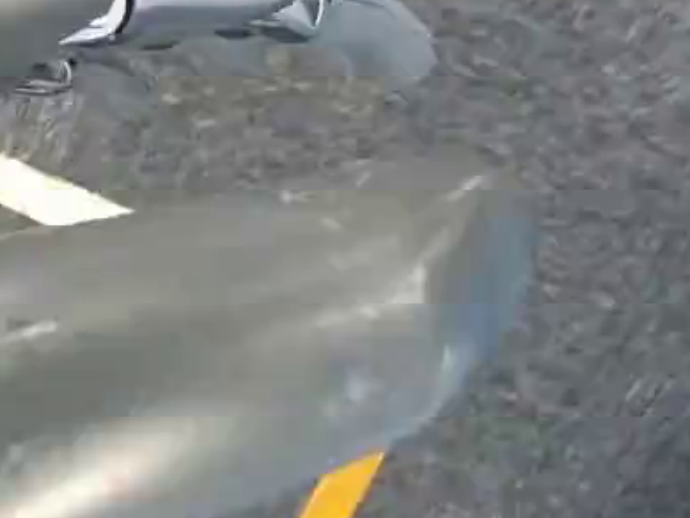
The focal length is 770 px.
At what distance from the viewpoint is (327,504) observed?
2.386 ft

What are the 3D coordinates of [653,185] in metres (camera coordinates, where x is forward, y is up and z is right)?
(0.631, 0.057, 0.232)

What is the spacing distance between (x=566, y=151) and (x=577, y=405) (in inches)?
8.32

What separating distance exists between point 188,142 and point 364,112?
0.500 feet

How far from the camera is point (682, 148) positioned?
623 mm

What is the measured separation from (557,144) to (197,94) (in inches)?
11.57

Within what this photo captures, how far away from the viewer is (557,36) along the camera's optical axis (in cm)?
61.3

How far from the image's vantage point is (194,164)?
0.66 meters

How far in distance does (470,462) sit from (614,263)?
0.21m

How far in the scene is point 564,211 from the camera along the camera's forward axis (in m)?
0.64

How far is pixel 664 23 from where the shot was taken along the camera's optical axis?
604 mm

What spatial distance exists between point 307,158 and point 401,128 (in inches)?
3.18

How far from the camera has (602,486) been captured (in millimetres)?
693

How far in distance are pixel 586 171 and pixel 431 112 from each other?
127 mm

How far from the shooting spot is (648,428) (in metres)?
0.68

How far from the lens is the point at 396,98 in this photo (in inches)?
24.95

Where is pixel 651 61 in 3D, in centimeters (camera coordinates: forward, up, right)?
(61.1, 14.8, 22.4)

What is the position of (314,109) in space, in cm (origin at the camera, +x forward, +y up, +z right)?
(64.2, 12.4, -2.7)
